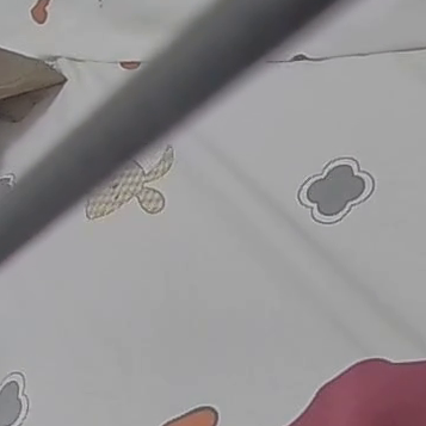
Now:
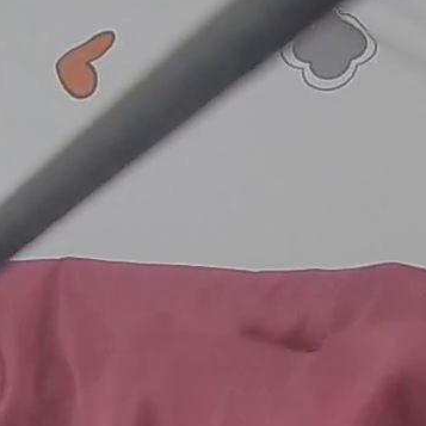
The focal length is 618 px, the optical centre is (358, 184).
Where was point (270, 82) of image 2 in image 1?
out of view
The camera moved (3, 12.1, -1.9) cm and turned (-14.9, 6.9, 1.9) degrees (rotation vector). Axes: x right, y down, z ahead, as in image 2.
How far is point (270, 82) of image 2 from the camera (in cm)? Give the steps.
Match in image 1: out of view, so can't triangulate
Depth by eye ≈ 27.8 cm
